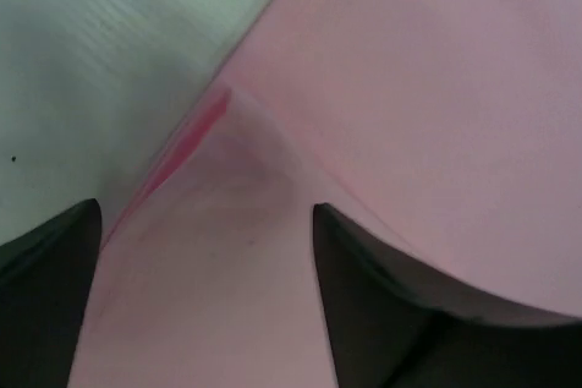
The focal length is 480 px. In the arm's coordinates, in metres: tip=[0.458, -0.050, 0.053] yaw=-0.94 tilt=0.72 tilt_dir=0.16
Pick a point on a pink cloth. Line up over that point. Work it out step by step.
Pink cloth: pixel (423, 85)
Where the gripper would land: (179, 180)
Offset right in the picture ~ 0.107 m
Offset up in the picture ~ 0.032 m
Picture right, in the arm's axes = (cos(yaw), sin(yaw)) = (cos(-0.94), sin(-0.94)) = (0.590, -0.808)
Picture up, in the arm's axes = (-sin(yaw), cos(yaw)) = (0.808, 0.590)
Move = offset right * picture right + offset up * picture up = 0.107 * (0.590, -0.808) + 0.032 * (0.808, 0.590) = (0.089, -0.068) m
Goal = tip + move = (0.458, -0.050) + (0.089, -0.068) = (0.547, -0.118) m
Length of the move = sqrt(0.089**2 + (-0.068)**2) = 0.112 m
Lined up to begin with (within 0.02 m)? 0.112 >= 0.02, so no
